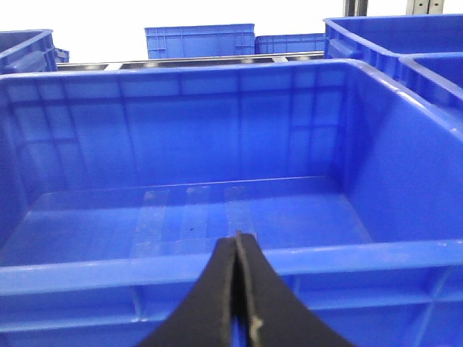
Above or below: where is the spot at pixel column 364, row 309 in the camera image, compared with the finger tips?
below
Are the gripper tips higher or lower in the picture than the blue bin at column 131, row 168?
lower
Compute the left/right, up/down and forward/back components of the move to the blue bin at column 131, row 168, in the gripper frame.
left by 12.7 centimeters / down by 9.0 centimeters / forward by 32.5 centimeters
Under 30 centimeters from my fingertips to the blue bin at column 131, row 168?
no
